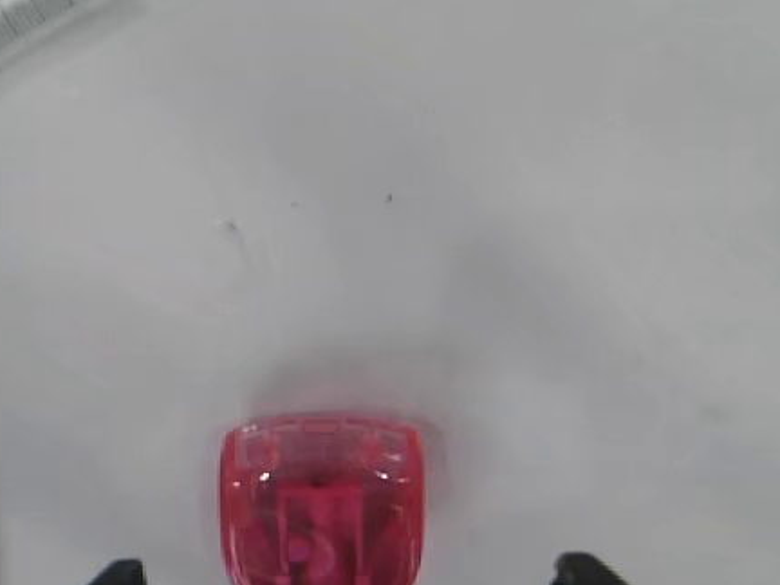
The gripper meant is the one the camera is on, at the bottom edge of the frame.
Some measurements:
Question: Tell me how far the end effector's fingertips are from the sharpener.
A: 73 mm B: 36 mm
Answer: B

